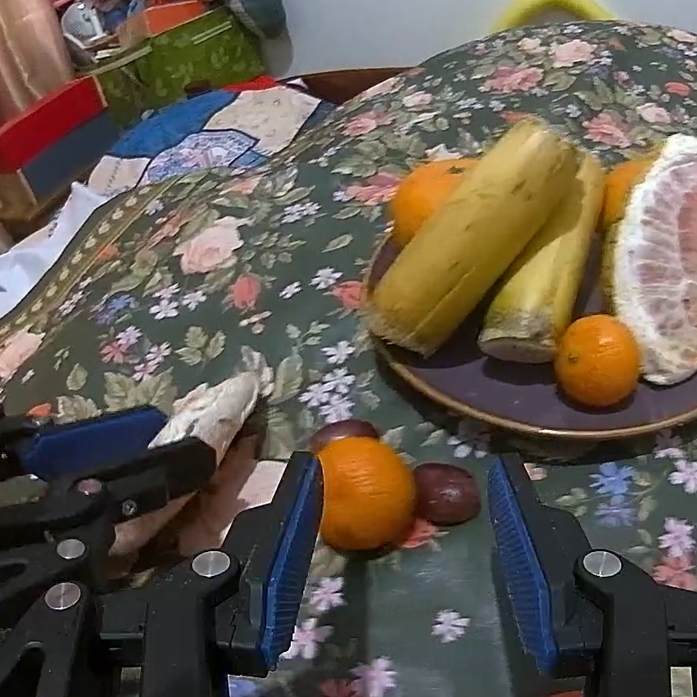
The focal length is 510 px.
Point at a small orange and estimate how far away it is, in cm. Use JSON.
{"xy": [595, 366], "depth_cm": 17.1}
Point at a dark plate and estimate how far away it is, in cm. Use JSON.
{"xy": [509, 396], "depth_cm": 19.4}
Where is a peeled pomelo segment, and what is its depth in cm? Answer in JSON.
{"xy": [682, 210], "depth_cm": 18.3}
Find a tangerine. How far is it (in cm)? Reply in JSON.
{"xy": [432, 181], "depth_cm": 22.9}
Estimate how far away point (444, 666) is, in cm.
12.7
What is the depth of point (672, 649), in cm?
6.2
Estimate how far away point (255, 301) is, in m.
0.257
